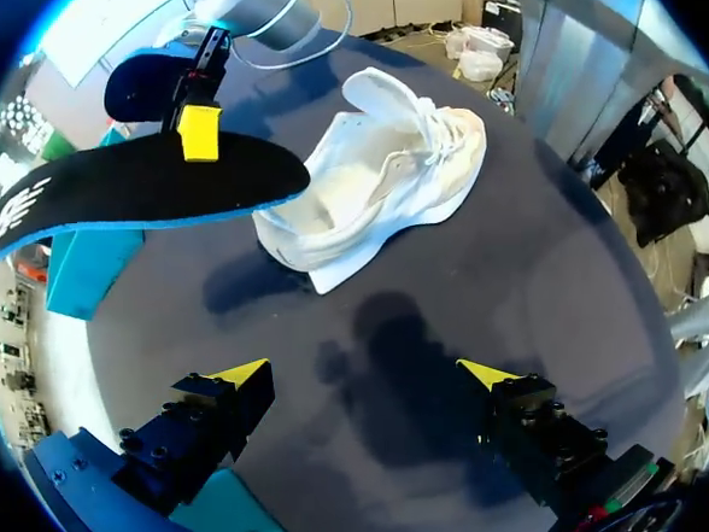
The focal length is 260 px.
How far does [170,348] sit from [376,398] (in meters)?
0.291

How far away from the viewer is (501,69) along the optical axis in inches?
49.00

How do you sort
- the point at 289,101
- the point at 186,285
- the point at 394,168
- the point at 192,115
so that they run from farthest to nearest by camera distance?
the point at 289,101
the point at 186,285
the point at 394,168
the point at 192,115

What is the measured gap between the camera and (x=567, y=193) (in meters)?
0.256

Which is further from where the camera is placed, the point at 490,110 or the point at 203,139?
the point at 490,110

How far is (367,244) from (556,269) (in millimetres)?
228

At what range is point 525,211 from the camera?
260 mm

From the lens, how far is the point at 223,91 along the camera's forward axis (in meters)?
0.471

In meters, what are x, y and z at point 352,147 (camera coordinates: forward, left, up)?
(0.231, 0.003, 0.115)

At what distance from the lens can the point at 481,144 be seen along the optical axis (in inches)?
9.42

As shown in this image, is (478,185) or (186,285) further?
(186,285)

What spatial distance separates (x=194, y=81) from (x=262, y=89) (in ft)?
1.303

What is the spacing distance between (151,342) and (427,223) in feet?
1.419

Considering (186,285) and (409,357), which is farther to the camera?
(186,285)

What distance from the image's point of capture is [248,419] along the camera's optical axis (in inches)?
3.05

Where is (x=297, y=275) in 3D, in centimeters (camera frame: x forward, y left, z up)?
(28.2, 6.4, -1.1)

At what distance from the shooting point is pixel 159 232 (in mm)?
351

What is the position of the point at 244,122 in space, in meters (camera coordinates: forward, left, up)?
(0.396, 0.211, 0.271)

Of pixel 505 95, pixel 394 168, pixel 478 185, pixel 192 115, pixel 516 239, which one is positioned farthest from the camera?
pixel 505 95

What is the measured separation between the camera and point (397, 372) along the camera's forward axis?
23.4 centimetres

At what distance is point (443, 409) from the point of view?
215 mm

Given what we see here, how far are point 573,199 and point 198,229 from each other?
55.1 cm

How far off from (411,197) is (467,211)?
0.305 ft
